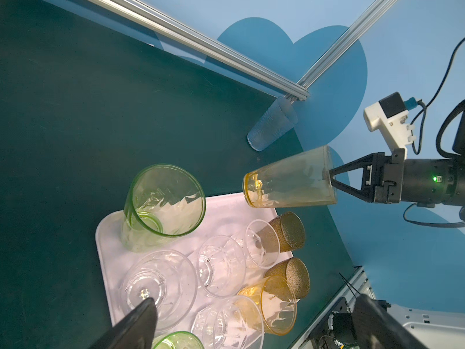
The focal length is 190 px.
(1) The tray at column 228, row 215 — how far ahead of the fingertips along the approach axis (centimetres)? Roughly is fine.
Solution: Approximately 29 cm.
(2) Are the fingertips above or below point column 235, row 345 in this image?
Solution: Above.
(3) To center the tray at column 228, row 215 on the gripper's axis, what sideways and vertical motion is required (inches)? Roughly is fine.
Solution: 2 in to the left / 6 in down.
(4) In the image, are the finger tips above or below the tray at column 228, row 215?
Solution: Below.
